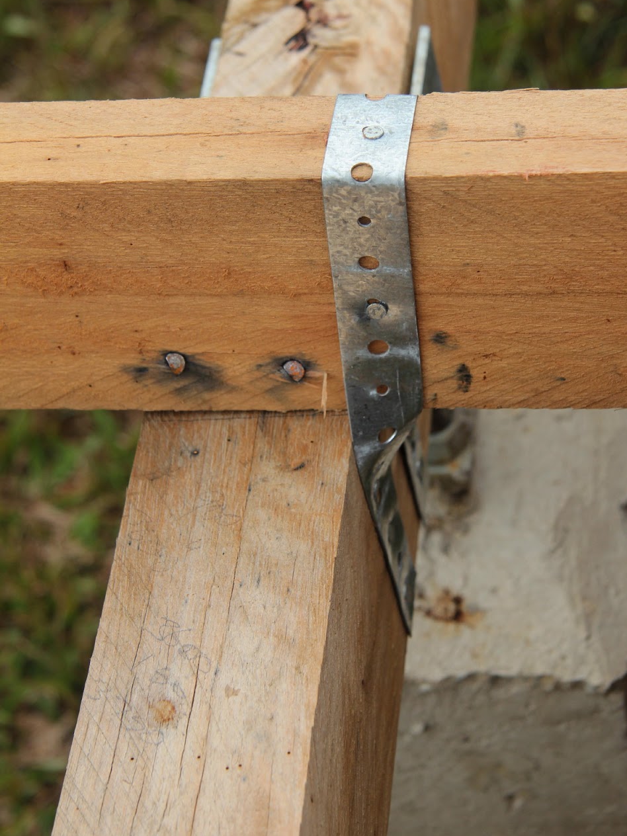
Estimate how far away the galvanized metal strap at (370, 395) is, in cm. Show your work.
Endpoints: (394, 93), (407, 632)
Real span ≈ 21.0 cm
Span in pixels = √((407 − 394)² + (632 − 93)²) = 539 px
Focal length ≈ 2650 px
Distance from the camera = focal length × real span / span in pixels = 2650 × 21.0 / 539 = 103.2 cm
